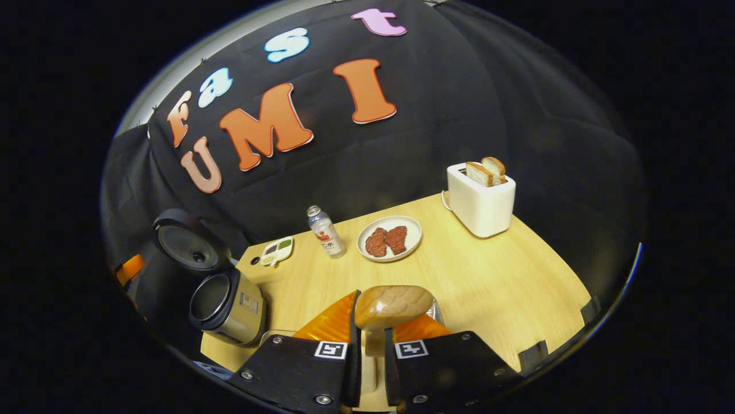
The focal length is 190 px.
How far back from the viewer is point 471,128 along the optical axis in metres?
0.581

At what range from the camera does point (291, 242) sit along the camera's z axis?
0.693m

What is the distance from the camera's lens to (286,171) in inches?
26.14

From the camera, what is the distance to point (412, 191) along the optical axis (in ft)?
2.412

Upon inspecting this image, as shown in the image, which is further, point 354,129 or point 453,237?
point 354,129

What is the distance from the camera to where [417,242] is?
472 mm

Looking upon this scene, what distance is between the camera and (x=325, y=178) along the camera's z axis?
2.276ft

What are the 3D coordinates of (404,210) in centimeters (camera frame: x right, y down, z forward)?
(13.1, -0.3, 68.5)

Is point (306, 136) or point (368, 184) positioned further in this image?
point (368, 184)

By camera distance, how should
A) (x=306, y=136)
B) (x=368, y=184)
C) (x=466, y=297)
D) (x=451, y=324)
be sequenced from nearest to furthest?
(x=451, y=324), (x=466, y=297), (x=306, y=136), (x=368, y=184)

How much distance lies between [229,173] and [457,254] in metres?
0.945

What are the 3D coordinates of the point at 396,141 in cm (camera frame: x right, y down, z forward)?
(9.8, -28.7, 62.4)

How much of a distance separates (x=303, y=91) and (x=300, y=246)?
2.200 feet

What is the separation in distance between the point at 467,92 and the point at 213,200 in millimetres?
1320

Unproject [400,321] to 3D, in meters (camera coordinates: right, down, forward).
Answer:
(0.016, 0.067, 0.080)

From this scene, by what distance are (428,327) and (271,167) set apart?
2.507 feet

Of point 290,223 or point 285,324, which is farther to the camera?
point 290,223

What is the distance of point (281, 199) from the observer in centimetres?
73.3

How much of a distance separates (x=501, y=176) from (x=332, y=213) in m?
0.652

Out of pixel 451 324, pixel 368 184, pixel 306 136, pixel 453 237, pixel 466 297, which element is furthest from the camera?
pixel 368 184

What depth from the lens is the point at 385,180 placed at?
708mm

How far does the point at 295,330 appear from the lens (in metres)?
0.328

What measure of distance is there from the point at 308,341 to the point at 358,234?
0.572 metres
